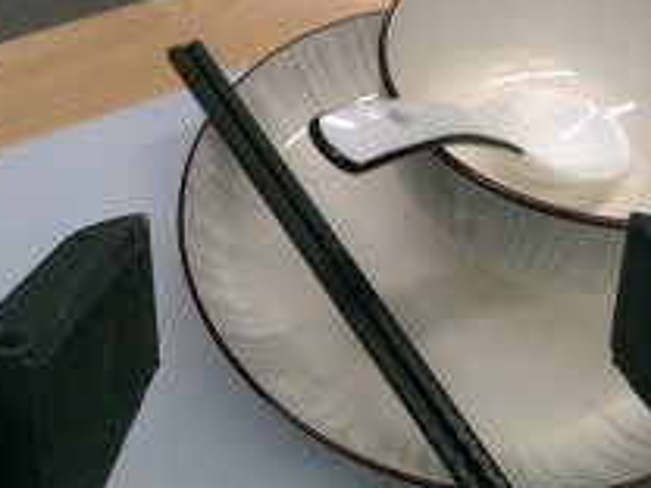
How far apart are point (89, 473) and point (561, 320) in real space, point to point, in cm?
They're about 16.0 cm apart.
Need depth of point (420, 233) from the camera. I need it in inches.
Estimated at 8.8 in.
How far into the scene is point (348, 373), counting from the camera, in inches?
Point (348, 373) sits about 7.6 in away.
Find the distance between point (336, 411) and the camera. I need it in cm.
Around 18.0 cm.
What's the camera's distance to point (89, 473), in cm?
It's roughly 7.8 cm from the lens.
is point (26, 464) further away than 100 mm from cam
no
